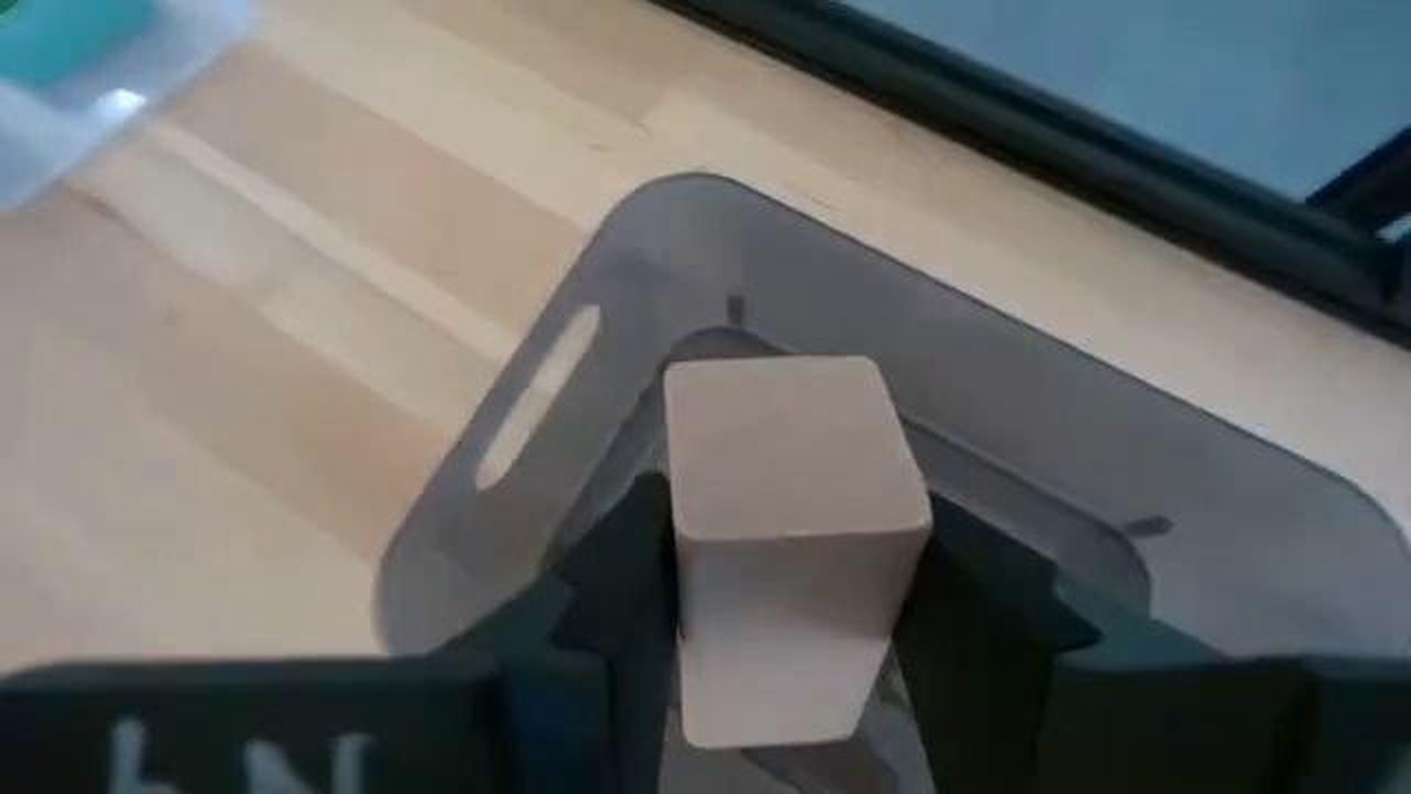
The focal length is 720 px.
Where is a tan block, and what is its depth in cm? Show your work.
Location: (788, 530)
Edge pixels: (679, 556), (925, 544)
Span in the image = sqrt((925 - 679)^2 + (556 - 544)^2) = 246 px
Real span: about 2.9 cm
Depth = focal length * real span / span in the image = 720 * 2.9 / 246 = 8.5 cm
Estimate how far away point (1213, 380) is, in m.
0.23
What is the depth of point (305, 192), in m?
0.27
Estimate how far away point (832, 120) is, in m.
0.27
